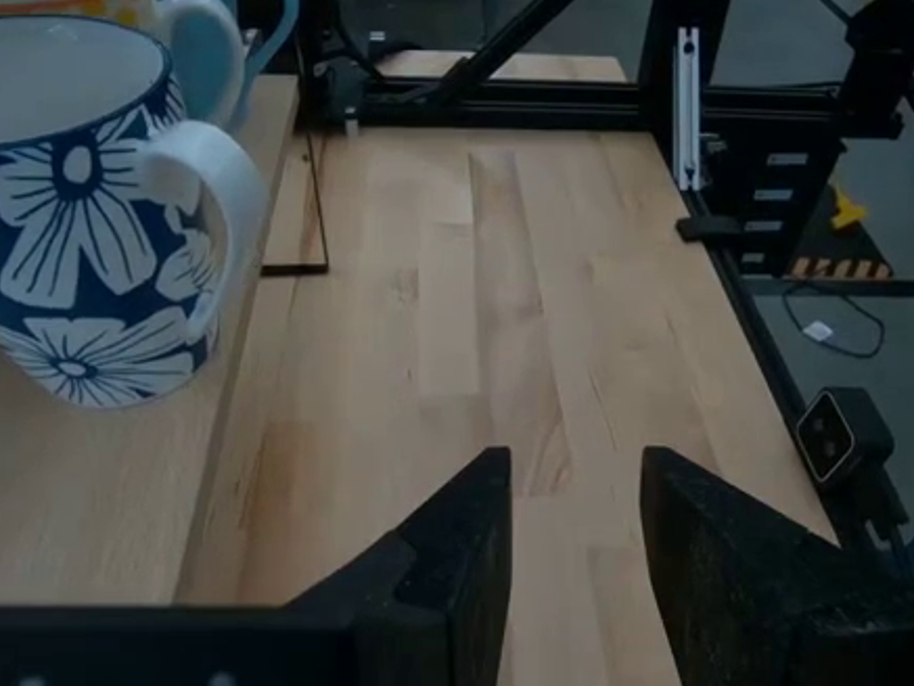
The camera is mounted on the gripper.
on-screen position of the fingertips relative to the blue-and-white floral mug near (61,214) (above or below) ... below
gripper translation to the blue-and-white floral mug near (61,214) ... left by 0.132 m, up by 0.032 m, forward by 0.082 m
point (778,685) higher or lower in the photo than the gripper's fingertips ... lower
